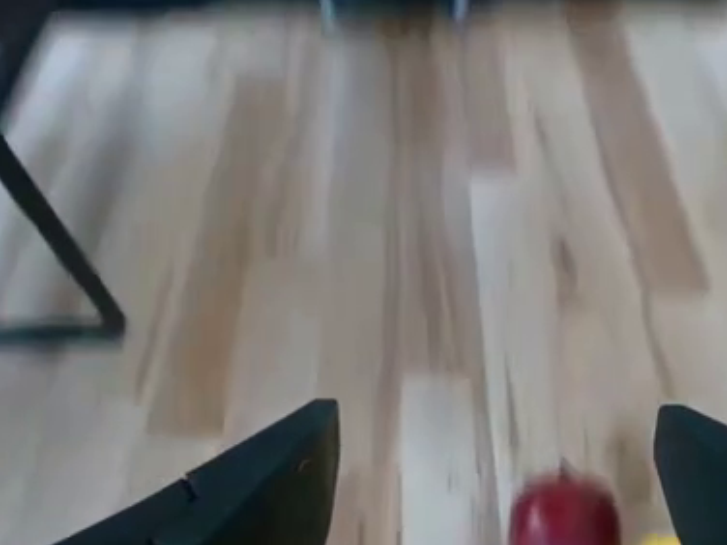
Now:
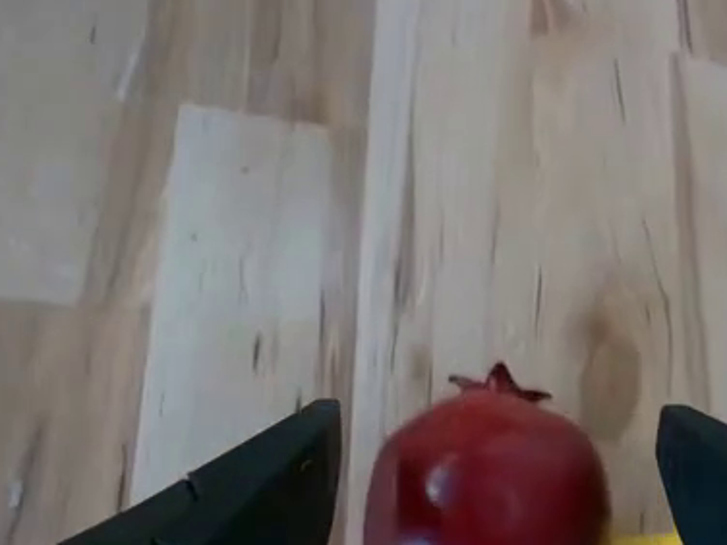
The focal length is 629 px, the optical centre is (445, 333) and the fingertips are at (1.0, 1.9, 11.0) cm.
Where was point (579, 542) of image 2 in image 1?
[604, 538]
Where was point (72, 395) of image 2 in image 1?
[372, 512]
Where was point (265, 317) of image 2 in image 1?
[451, 465]
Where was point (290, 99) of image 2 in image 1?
[448, 361]
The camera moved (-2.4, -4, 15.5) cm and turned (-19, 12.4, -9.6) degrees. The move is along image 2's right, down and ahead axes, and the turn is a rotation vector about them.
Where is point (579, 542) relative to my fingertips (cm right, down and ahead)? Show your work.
In image 1: (604, 538)
Lens distortion: small
Corrected for the turn = (604, 538) rotated by (19, -12.4, 9.6) degrees = (443, 331)
Disparity in y = 331 - 542 = -211 px
Pixels from centre = 331 - 333 = -2 px
Depth = (focal length * move down - pixels from centre * move ahead) / disparity = (629 * (-4) - (-2) * 15.5) / (-211) = (-2516 - (-31)) / (-211) = -2485 / (-211) = 11.8 cm
Right of the camera = (x - centre x) * depth / focal length = (579 - 445) * 11.8 / 629 = 2.5 cm
Down from the camera = (y - centre y) * depth / focal length = (542 - 333) * 11.8 / 629 = 3.9 cm
Offset = (right, down, depth) - fingertips = (2.5, 3.9, 11.8) - (1.0, 1.9, 11.0) = (1.5, 2.0, 0.8) cm
Would closing now pinch that exact spot? no
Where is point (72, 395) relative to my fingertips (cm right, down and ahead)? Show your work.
In image 1: (372, 512)
Lens distortion: small
Corrected for the turn = (372, 512) rotated by (19, -12.4, 9.6) degrees = (220, 276)
Disparity in x = 220 - 72 = 148 px
Pixels from centre = 220 - 445 = -225 px
Depth = (focal length * move right - pixels from centre * move ahead) / disparity = (629 * (-2.4) - (-225) * 15.5) / 148 = (-1509.6 - (-3487.5)) / 148 = 1977.9 / 148 = 13.4 cm
Right of the camera = (x - centre x) * depth / focal length = (72 - 445) * 13.4 / 629 = -7.9 cm
Down from the camera = (y - centre y) * depth / focal length = (395 - 333) * 13.4 / 629 = 1.3 cm
Offset = (right, down, depth) - fingertips = (-7.9, 1.3, 13.4) - (1.0, 1.9, 11.0) = (-8.9, -0.6, 2.4) cm
Would closing now pinch that exact spot? no
